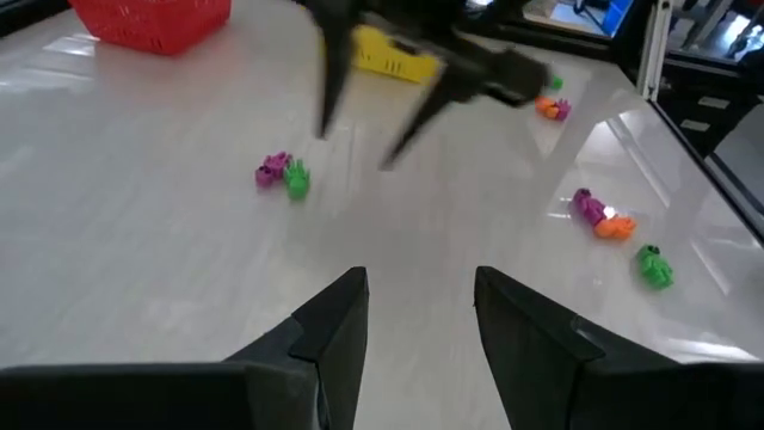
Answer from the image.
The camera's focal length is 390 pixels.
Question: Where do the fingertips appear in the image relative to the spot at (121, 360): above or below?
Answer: above

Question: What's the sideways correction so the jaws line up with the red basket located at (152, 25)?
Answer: 23.6 cm to the left

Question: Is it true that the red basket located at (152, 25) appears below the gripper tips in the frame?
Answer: no

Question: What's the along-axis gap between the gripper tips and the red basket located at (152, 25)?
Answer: 31.3 cm

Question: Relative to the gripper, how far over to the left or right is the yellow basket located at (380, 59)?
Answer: 1.7 cm to the left

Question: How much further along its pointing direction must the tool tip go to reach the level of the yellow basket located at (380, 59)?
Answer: 35.8 cm

